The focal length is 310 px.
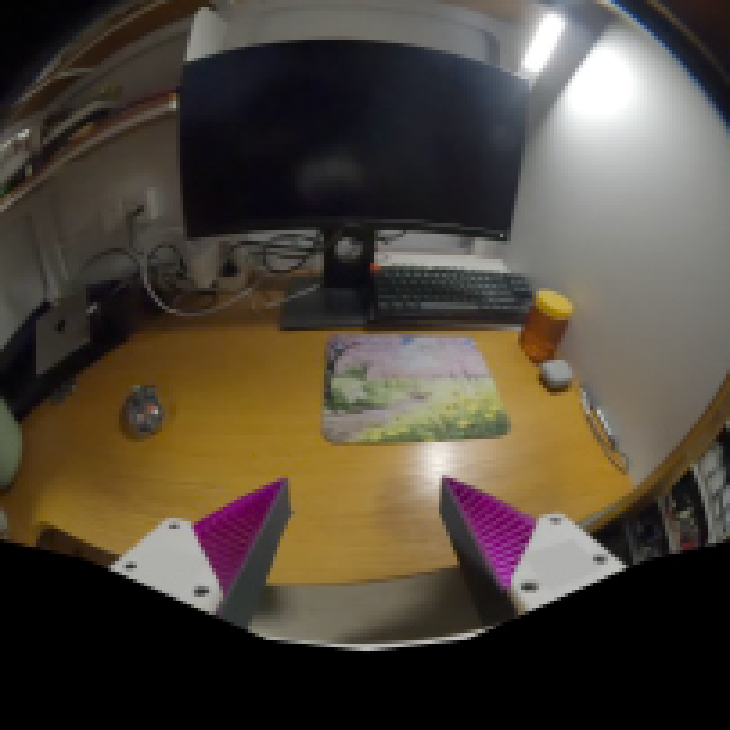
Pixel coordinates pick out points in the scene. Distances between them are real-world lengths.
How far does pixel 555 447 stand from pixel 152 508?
0.56 meters

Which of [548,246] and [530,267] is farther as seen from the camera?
[530,267]

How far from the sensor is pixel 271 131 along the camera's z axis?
339mm

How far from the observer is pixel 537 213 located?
54.7 centimetres

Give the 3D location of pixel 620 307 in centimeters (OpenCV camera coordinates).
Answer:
(41.5, -9.4, 37.7)

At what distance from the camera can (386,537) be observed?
0.30m

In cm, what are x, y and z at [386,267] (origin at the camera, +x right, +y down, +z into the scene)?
(4.2, -18.8, 59.0)

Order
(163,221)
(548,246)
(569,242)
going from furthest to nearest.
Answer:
(163,221) > (548,246) > (569,242)

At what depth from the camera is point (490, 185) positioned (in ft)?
1.40

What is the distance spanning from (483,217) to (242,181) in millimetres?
391

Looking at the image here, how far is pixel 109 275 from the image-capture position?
25.50 inches

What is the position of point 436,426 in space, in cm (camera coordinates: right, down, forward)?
(9.8, 8.3, 41.8)

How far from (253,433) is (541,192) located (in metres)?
0.70

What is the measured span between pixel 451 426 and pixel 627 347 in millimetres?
327

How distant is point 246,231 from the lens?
438 millimetres

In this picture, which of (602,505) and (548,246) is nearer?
(602,505)

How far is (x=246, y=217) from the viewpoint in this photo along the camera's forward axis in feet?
1.39

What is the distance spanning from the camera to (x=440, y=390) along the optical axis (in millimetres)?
467

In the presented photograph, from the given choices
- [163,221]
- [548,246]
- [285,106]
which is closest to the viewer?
[285,106]

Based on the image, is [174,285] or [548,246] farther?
[174,285]

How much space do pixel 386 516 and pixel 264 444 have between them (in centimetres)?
17.6

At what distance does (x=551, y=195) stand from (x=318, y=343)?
55.5 cm

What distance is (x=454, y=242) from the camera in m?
0.78
